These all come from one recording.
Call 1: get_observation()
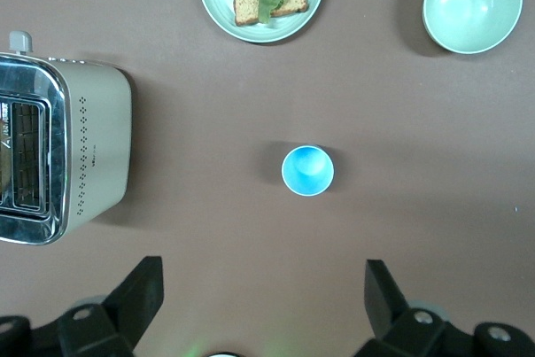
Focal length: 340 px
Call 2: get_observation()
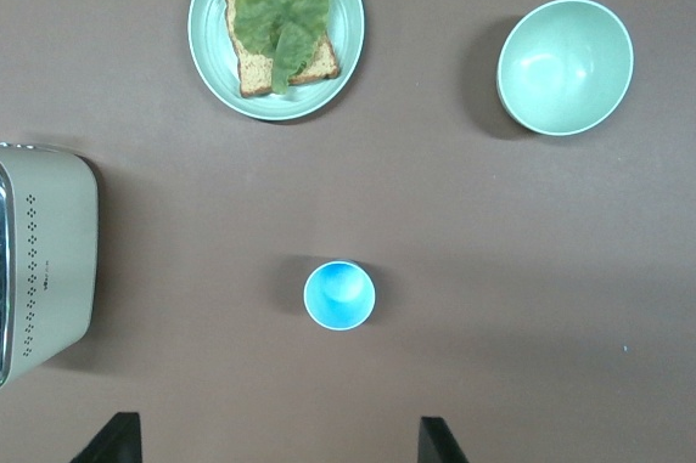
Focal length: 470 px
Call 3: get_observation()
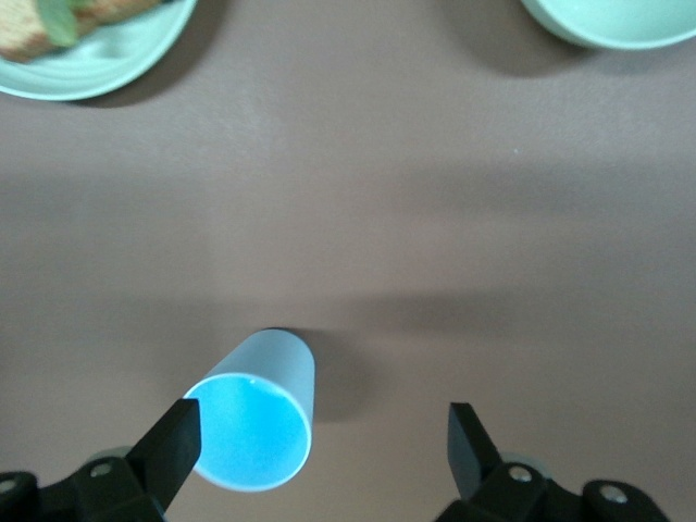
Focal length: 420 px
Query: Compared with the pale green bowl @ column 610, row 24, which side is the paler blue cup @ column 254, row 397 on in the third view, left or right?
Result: Left.
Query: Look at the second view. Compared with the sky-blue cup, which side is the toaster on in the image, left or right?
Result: Left.
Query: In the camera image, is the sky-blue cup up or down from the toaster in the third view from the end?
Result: Down.
